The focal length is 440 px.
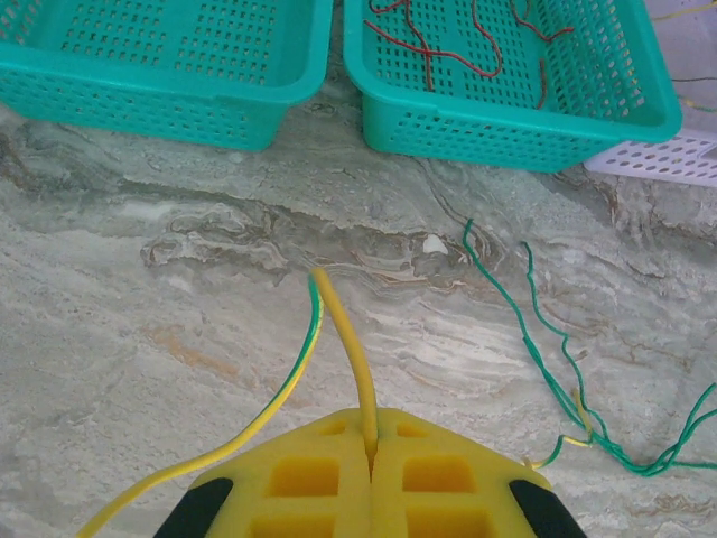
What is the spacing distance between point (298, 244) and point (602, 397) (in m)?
0.271

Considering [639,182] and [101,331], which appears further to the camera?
[639,182]

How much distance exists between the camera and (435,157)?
39.1 centimetres

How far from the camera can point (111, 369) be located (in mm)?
285

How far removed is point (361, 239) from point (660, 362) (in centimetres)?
27.6

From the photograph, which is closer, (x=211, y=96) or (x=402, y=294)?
(x=211, y=96)

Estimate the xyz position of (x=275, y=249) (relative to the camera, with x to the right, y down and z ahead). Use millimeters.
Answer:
(-68, -16, 339)

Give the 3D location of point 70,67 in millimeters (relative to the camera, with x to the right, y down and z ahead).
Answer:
(-161, -111, 239)

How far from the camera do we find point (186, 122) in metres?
0.309

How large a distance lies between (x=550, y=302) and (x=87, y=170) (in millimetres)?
384

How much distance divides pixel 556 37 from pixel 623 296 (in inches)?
11.07

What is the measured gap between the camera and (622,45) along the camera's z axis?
383mm

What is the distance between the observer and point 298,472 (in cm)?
7.2

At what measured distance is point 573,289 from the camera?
381 millimetres

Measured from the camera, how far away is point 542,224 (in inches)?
15.76

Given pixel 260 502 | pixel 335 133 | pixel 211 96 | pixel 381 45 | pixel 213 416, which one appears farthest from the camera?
pixel 381 45

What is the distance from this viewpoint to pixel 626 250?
409 mm
